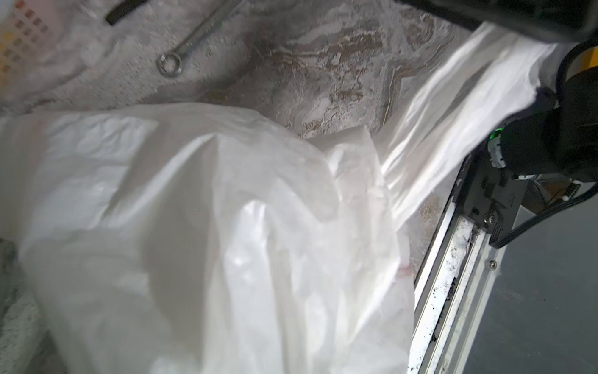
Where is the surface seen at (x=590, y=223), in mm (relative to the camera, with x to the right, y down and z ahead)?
(379, 44, 390)

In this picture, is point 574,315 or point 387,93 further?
point 574,315

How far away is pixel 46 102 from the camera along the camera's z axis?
25.0 centimetres

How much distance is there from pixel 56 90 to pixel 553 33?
1.161 ft

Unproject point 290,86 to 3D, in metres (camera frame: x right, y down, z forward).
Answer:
(-0.010, -0.104, 0.307)

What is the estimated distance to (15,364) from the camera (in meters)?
0.236

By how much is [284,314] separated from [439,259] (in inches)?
12.45

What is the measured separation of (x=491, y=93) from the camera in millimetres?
119

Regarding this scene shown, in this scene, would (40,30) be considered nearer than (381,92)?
Yes

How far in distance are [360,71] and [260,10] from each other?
5.01 inches

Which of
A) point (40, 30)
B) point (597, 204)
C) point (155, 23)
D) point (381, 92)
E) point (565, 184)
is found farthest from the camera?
point (597, 204)

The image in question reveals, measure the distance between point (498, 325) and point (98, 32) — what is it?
1.718 ft

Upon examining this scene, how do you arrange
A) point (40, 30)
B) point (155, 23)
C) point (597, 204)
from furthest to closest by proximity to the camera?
point (597, 204) → point (155, 23) → point (40, 30)

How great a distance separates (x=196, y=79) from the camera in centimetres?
28.3

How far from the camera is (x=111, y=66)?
0.265 meters

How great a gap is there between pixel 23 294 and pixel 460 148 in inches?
13.53

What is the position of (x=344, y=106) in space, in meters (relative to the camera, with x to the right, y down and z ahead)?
(0.050, -0.086, 0.320)

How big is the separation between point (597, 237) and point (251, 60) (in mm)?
488

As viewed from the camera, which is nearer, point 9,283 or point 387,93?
point 9,283

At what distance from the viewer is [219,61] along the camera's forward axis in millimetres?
290

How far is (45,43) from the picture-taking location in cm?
23.7

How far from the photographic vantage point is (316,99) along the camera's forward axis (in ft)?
1.026

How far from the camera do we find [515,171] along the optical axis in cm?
33.8
